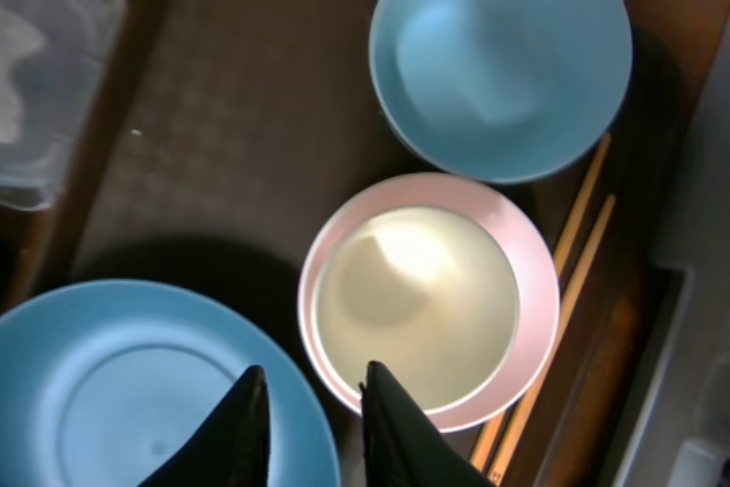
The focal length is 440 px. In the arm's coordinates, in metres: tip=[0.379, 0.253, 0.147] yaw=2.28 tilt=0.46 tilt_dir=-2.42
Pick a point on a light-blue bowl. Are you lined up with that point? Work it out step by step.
Light-blue bowl: pixel (502, 72)
Where the gripper would land: (308, 325)
Error right in the image ~ 0.106 m
Error up in the image ~ 0.134 m
Image right, in the arm's axes = (cos(yaw), sin(yaw)) = (cos(2.28), sin(2.28)) = (-0.651, 0.759)
Image up, in the arm's axes = (-sin(yaw), cos(yaw)) = (-0.759, -0.651)
Move = error right * image right + error up * image up = 0.106 * (-0.651, 0.759) + 0.134 * (-0.759, -0.651) = (-0.171, -0.007) m
New position = tip + move = (0.379, 0.253) + (-0.171, -0.007) = (0.208, 0.246) m
Length of the move = sqrt((-0.171)**2 + (-0.007)**2) = 0.171 m
Lined up (within 0.02 m)? 0.171 >= 0.02, so no
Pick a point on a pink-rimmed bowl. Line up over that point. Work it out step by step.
Pink-rimmed bowl: pixel (433, 190)
Where the gripper would land: (308, 325)
Error right in the image ~ 0.057 m
Error up in the image ~ 0.063 m
Image right, in the arm's axes = (cos(yaw), sin(yaw)) = (cos(2.28), sin(2.28)) = (-0.651, 0.759)
Image up, in the arm's axes = (-sin(yaw), cos(yaw)) = (-0.759, -0.651)
Move = error right * image right + error up * image up = 0.057 * (-0.651, 0.759) + 0.063 * (-0.759, -0.651) = (-0.085, 0.002) m
New position = tip + move = (0.379, 0.253) + (-0.085, 0.002) = (0.294, 0.255) m
Length of the move = sqrt((-0.085)**2 + 0.002**2) = 0.085 m
Already lined up (within 0.02 m)? 0.085 >= 0.02, so no
